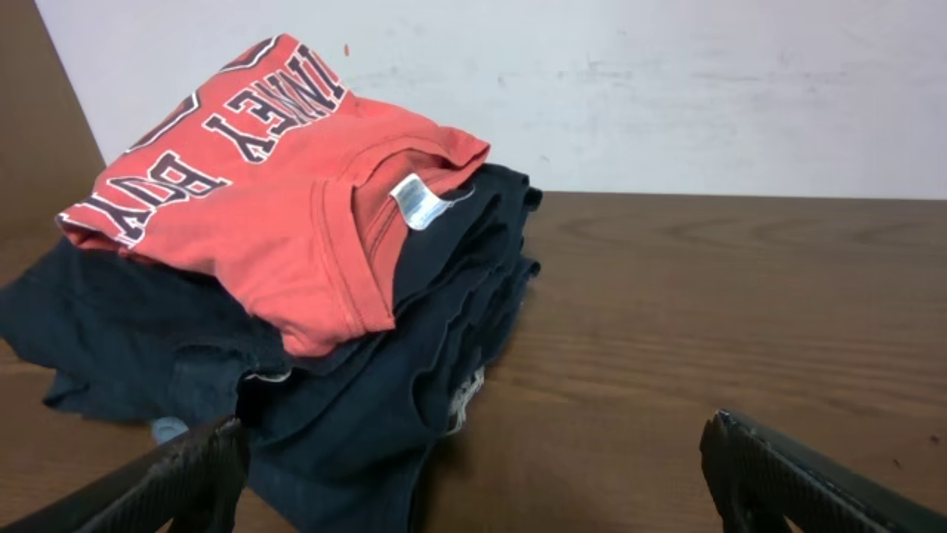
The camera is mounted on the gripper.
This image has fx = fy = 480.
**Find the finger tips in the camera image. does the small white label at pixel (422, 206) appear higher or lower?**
The small white label at pixel (422, 206) is higher in the camera image.

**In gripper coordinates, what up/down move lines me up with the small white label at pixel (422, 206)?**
It's 3cm down in the gripper's frame.

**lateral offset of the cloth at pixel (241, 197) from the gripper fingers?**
From here, 13cm to the left.

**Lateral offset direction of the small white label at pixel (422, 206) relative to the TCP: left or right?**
Left, I think.

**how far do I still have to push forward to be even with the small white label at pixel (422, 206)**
About 22cm.

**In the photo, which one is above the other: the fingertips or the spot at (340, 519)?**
The fingertips appear above the spot at (340, 519) in the photo.

